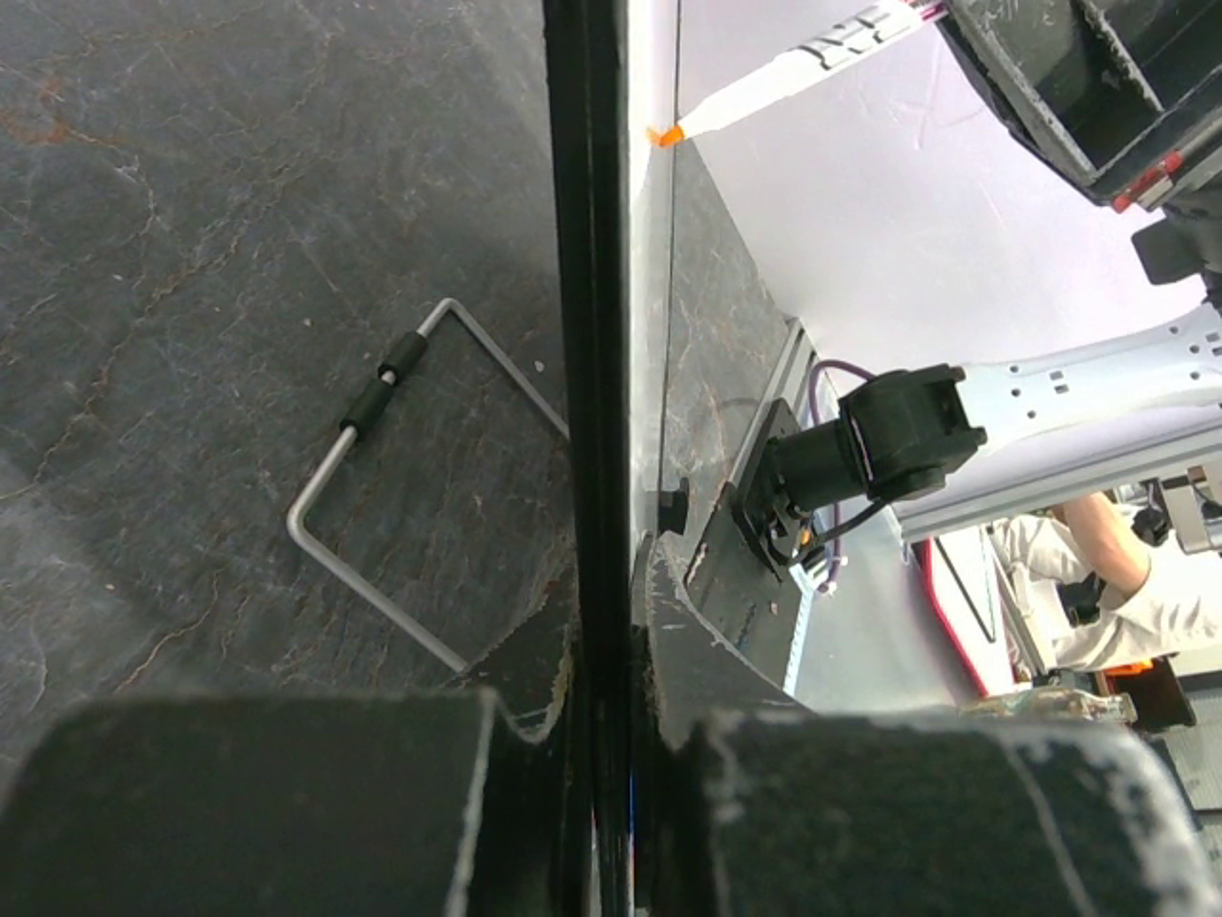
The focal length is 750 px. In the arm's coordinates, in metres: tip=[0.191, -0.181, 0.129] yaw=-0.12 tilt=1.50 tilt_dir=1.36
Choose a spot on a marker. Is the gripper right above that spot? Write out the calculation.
Marker: pixel (821, 56)
Spot straight below the gripper: (271, 683)
Error right in the image ≈ 0.006 m
Error up in the image ≈ 0.121 m
Image right, in the arm's axes = (cos(yaw), sin(yaw)) = (cos(-0.12), sin(-0.12)) = (0.993, -0.120)
Image up, in the arm's axes = (-sin(yaw), cos(yaw)) = (0.120, 0.993)
Move = error right × image right + error up × image up = 0.006 × (0.993, -0.120) + 0.121 × (0.120, 0.993) = (0.020, 0.119) m
Goal = tip + move = (0.191, -0.181) + (0.020, 0.119) = (0.211, -0.062) m
Length of the move = √(0.020² + 0.119²) = 0.121 m
Lined up (within 0.02 m)? 0.121 ≥ 0.02, so no
